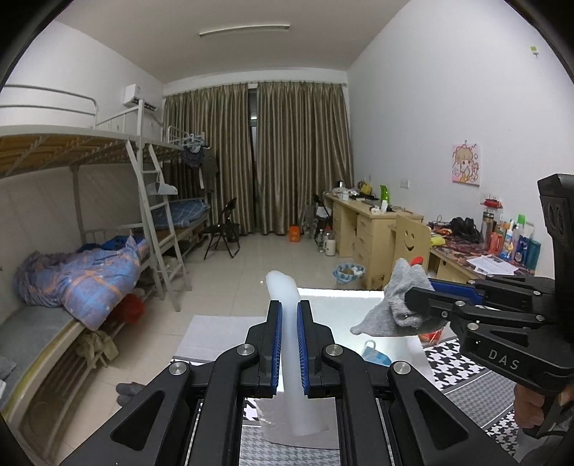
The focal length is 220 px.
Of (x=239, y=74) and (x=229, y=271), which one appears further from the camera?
(x=239, y=74)

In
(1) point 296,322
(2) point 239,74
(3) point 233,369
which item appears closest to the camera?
(3) point 233,369

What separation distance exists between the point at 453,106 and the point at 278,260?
8.288 feet

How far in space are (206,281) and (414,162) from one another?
247.6cm

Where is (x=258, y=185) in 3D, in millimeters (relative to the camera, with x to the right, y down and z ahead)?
(-508, -1081, 3600)

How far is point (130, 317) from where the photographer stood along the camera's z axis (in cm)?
132.5

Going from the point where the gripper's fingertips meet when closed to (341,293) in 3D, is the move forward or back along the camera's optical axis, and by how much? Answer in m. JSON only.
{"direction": "forward", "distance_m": 0.178}

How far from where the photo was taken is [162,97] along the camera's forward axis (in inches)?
112.63

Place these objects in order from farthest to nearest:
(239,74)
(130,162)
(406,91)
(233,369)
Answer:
(239,74) > (130,162) > (406,91) > (233,369)

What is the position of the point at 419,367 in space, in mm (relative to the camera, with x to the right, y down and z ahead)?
(126, 114, 164)

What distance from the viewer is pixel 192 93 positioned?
2.920 m

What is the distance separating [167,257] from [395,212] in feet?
7.729

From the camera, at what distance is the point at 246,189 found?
360.1 centimetres

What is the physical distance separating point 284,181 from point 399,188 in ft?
6.445

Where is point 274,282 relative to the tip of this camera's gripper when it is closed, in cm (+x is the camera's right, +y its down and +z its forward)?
(-0.9, -1.3, 1.4)

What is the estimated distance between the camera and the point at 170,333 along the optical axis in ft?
4.633

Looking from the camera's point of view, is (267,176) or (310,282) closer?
(310,282)

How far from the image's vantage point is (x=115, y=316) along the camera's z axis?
4.133 ft

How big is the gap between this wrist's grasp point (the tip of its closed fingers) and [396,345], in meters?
0.179

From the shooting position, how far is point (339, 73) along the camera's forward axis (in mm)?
2996

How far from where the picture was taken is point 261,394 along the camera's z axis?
6.8 centimetres

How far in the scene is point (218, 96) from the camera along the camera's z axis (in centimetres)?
299.3

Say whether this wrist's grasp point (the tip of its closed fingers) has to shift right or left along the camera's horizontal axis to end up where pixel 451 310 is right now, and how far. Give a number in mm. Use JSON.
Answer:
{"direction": "right", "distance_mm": 108}

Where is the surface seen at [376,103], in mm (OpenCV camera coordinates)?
(1160, -1942, 2306)

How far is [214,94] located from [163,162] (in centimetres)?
151.0

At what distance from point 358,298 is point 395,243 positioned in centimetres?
118.5

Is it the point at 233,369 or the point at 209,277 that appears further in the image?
the point at 209,277
